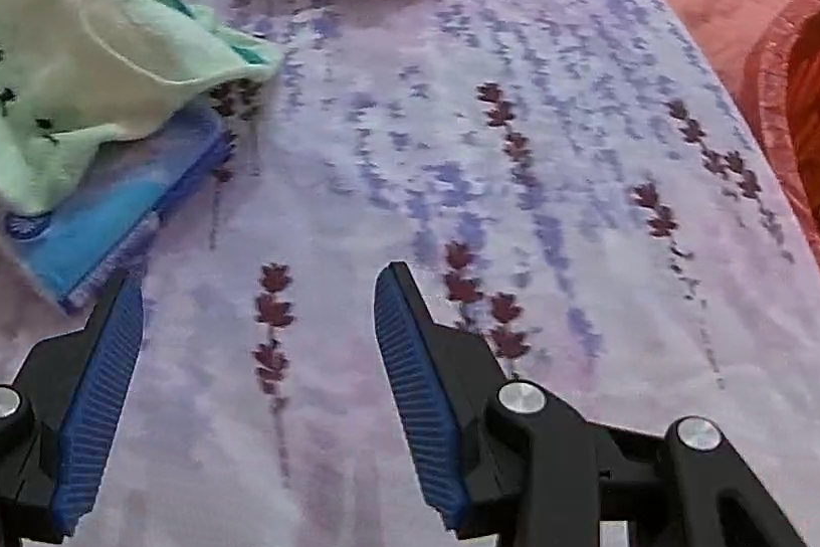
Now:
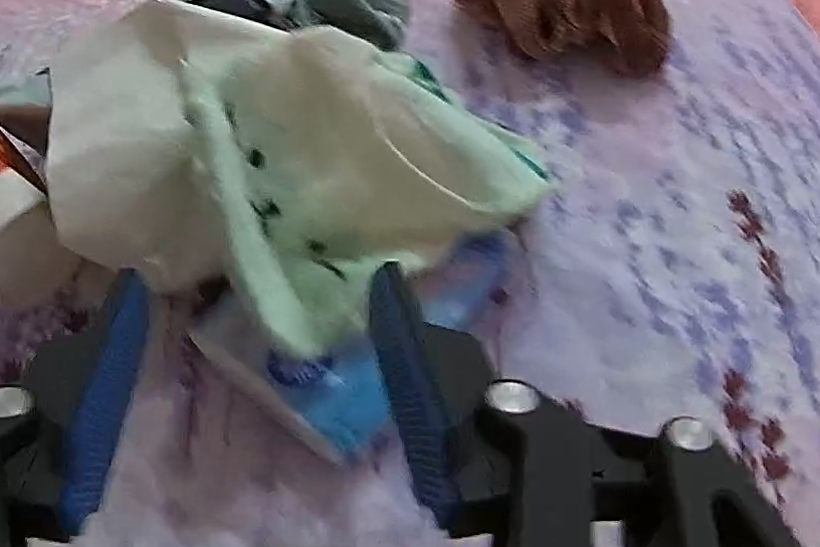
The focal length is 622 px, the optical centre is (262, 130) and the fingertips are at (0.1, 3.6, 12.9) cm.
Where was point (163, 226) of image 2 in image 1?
out of view
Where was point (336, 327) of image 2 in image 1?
[49, 186]
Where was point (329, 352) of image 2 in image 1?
[48, 209]
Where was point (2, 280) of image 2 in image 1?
out of view
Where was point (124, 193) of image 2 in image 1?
out of view
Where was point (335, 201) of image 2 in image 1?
[54, 84]
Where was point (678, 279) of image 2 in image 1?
[407, 159]
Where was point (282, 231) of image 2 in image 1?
[16, 111]
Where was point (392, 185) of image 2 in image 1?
[97, 68]
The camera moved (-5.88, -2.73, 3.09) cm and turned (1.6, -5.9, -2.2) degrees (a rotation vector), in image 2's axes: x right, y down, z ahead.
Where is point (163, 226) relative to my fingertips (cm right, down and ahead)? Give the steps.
Same point in image 1: out of view, so can't triangulate
Depth ≈ 15.5 cm
Right of the camera = (x − centre x) × depth ÷ focal length = (163 − 262) × 15.5 ÷ 622 = -2.5 cm
Down from the camera = (y − centre y) × depth ÷ focal length = (226 − 130) × 15.5 ÷ 622 = 2.4 cm
Offset = (right, down, depth) − fingertips = (-2.5, 2.4, 15.5) − (0.1, 3.6, 12.9) = (-2.6, -1.2, 2.6) cm
Between the fingers? no
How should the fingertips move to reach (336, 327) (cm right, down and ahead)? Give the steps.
Same point in image 1: (49, 186)
Lens distortion: small
With the camera's turn undone = (49, 186) rotated by (-1.6, 5.9, 2.2) degrees = (116, 195)
Parallax in x = 116 − 336 = -220 px
Pixels from centre = 116 − 262 = -146 px
Depth = (focal length × move right − pixels from centre × move ahead) ÷ parallax = (622 × (-5.88) − (-146) × 3.09) ÷ (-220) = (-3657.36 − (-451.14)) ÷ (-220) = -3206.22 ÷ (-220) = 14.6 cm
Right of the camera ≈ 1.8 cm
Down from the camera ≈ 4.8 cm
Offset = (right, down, depth) − fingertips = (1.8, 4.8, 14.6) − (0.1, 3.6, 12.9) = (1.7, 1.2, 1.7) cm
Between the fingers? maybe
